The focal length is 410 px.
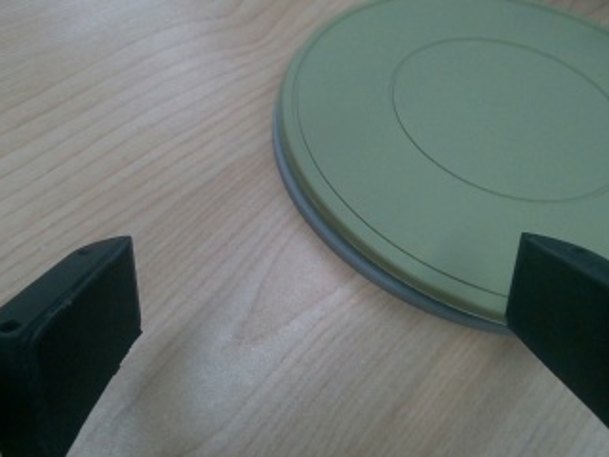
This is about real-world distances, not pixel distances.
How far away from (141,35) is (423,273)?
0.533 feet

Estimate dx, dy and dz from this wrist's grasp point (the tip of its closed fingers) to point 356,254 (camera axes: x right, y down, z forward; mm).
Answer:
(13, 0, 15)

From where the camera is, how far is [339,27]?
0.17m

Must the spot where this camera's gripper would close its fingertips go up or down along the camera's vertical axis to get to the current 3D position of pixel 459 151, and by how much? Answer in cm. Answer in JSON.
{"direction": "up", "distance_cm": 3.4}

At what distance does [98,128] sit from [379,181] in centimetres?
10.7

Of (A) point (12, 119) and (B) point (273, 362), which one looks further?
(A) point (12, 119)

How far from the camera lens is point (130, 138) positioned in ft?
0.50

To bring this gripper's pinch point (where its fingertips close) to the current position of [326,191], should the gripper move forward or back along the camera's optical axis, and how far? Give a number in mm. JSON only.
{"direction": "forward", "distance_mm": 19}

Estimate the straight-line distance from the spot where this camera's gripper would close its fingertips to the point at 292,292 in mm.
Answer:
17

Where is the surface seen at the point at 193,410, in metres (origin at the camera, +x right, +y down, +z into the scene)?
(-0.029, 0.047, 0.104)

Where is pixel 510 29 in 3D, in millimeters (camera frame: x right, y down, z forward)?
(90, -87, 184)

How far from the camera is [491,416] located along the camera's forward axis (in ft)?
0.36

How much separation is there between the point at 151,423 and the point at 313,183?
8.3 cm

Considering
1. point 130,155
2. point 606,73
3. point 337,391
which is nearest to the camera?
point 337,391

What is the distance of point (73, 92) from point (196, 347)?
0.393 feet

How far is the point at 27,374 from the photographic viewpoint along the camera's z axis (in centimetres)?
5.4

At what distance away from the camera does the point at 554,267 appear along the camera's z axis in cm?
7.9

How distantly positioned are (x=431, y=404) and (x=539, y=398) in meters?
0.03

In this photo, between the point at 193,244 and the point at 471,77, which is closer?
the point at 193,244

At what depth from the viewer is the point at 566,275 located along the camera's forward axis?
7.6 cm

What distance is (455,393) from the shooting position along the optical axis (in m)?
0.11

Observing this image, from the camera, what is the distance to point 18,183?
136 millimetres

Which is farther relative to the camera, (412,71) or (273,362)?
(412,71)

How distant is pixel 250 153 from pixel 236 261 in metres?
0.04

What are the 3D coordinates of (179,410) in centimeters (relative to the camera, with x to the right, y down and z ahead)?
(-3.2, 4.7, 10.4)

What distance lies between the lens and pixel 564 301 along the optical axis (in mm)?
77

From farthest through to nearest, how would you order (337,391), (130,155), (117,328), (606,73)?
(606,73)
(130,155)
(337,391)
(117,328)
